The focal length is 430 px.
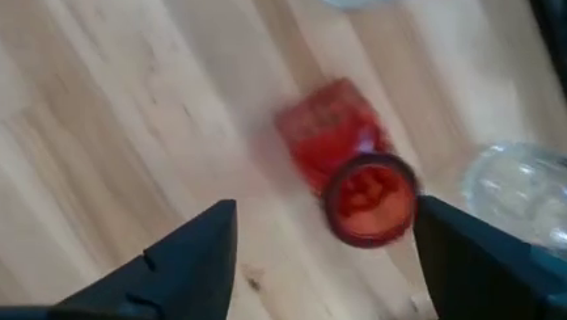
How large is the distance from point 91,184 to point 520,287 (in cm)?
24.9

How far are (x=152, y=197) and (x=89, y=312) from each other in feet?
0.763

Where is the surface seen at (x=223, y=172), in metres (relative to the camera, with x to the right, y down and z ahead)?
(-0.037, 0.007, 0.265)

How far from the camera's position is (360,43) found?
0.248 m

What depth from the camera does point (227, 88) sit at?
25.1 centimetres

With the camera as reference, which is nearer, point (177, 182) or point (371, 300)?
point (177, 182)

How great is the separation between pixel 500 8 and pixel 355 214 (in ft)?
0.568

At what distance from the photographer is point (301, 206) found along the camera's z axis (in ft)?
0.897

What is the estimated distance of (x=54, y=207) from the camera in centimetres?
26.5

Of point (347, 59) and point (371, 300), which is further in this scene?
point (371, 300)

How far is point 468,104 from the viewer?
0.856 feet

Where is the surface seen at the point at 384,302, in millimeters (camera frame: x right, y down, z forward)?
(69, 97, 295)

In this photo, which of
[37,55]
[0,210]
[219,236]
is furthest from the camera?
[0,210]

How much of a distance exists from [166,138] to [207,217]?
174mm

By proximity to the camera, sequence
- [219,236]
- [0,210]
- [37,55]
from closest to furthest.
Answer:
[219,236]
[37,55]
[0,210]

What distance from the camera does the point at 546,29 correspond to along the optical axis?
246mm

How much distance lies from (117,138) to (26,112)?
0.174 ft

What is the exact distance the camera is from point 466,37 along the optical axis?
0.820 ft

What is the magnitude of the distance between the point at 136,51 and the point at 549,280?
0.232m

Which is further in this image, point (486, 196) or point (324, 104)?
point (486, 196)

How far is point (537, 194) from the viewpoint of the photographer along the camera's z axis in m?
0.223

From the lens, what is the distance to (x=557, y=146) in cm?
27.1

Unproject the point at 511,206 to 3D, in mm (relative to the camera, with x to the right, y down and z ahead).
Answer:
(131, 27, 245)
